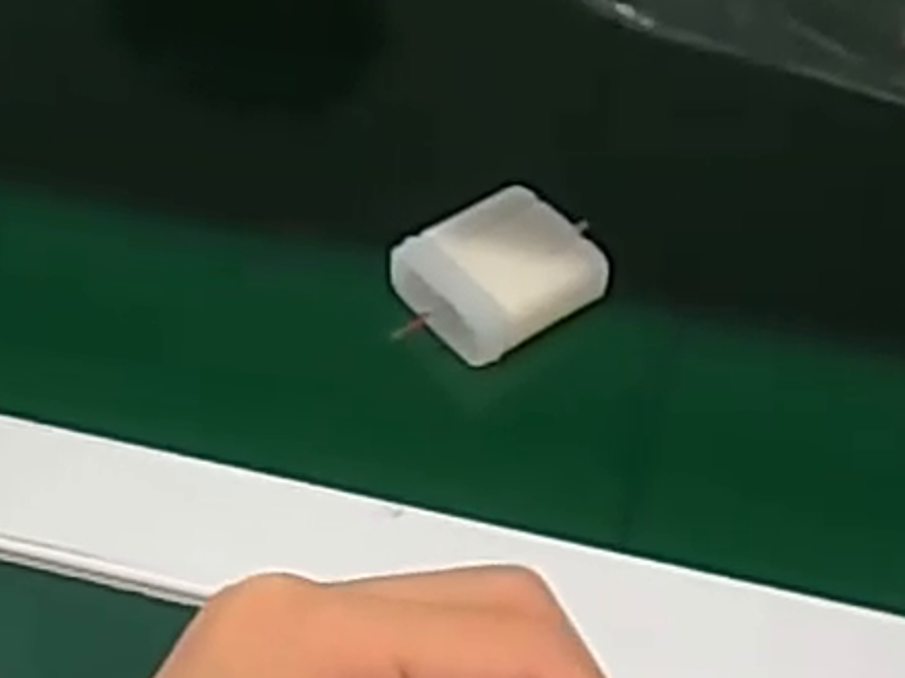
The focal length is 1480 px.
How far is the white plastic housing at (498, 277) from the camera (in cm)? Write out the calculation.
Edge pixels: (419, 324), (582, 227)
Physical span ~ 5.4 cm
Span in the image = sqrt((582 - 419)**2 + (324 - 227)**2) = 190 px
Distance = focal length * physical span / span in the image = 1480 * 5.4 / 190 = 42.1 cm
